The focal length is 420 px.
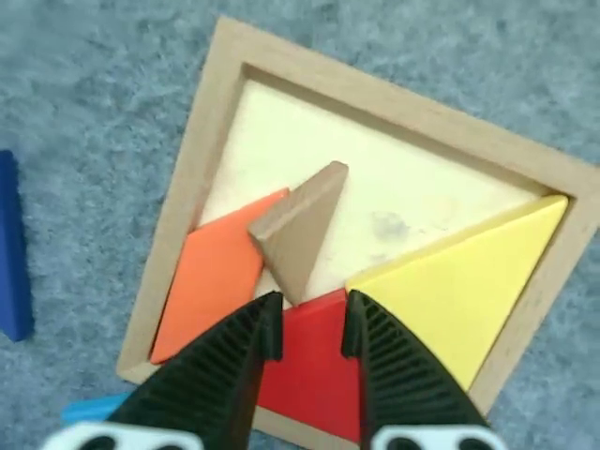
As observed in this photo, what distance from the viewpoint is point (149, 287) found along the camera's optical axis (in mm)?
136

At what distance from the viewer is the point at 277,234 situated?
11.8 centimetres

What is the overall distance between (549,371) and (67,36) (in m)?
0.186

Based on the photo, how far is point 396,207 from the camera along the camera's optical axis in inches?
5.10

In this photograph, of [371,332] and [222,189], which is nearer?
[371,332]

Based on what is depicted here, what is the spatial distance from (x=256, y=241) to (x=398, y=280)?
0.045 metres

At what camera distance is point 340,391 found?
0.138 meters

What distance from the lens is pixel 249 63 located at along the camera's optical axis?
117mm

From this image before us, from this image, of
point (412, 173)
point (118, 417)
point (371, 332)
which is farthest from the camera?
point (412, 173)

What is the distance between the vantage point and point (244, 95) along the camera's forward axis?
0.125 meters

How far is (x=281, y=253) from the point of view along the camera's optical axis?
12.2 cm

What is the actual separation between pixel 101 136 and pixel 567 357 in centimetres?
16.6

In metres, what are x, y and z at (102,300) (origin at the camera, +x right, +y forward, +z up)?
(-0.072, 0.148, -0.026)

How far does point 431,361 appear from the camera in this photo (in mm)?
95

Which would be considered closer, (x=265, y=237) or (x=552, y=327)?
(x=265, y=237)

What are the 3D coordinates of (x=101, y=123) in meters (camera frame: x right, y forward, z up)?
(-0.065, 0.133, 0.032)

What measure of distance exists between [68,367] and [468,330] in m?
0.140
